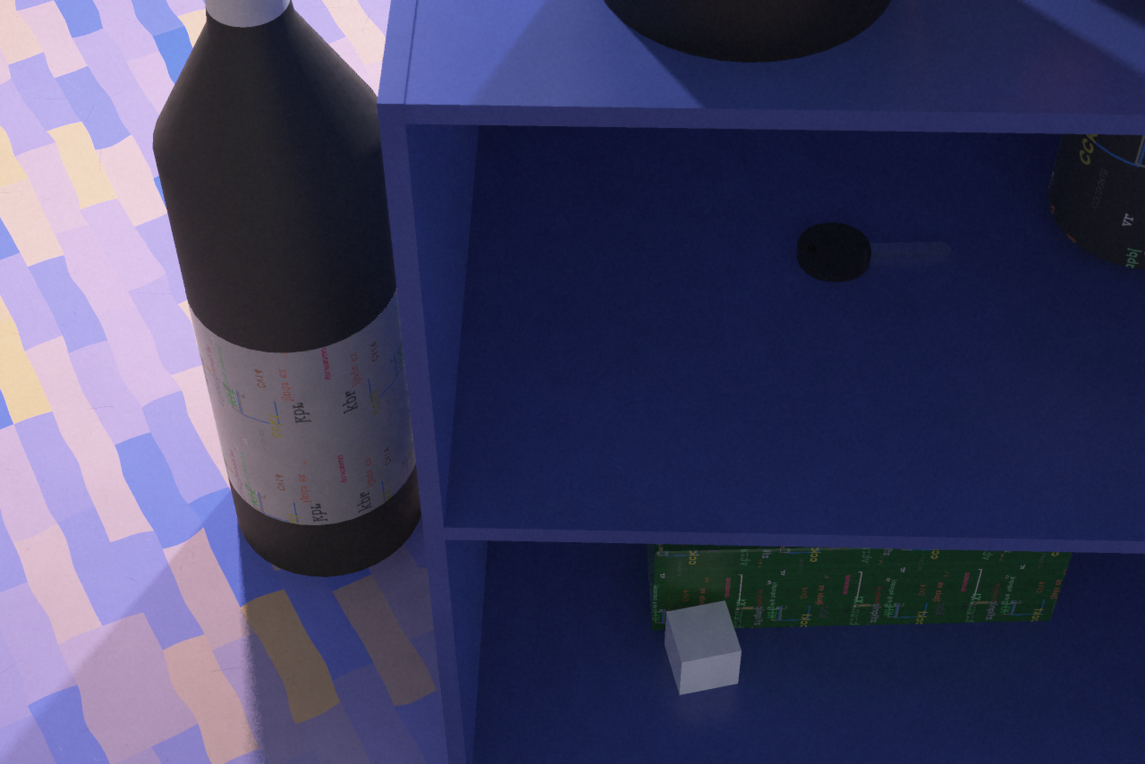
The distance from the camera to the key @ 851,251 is 749 mm.
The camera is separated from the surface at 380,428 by 840 mm.
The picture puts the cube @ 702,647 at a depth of 835 mm.
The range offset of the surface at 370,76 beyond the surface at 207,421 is 161 mm.
